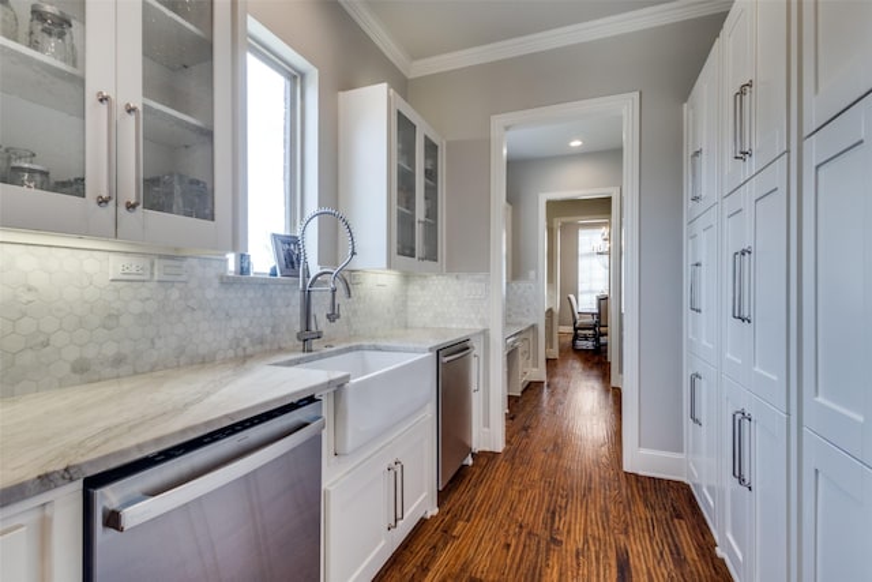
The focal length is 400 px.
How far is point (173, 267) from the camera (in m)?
1.385
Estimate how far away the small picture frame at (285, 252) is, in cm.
194.9
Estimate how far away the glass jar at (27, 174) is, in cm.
84.3
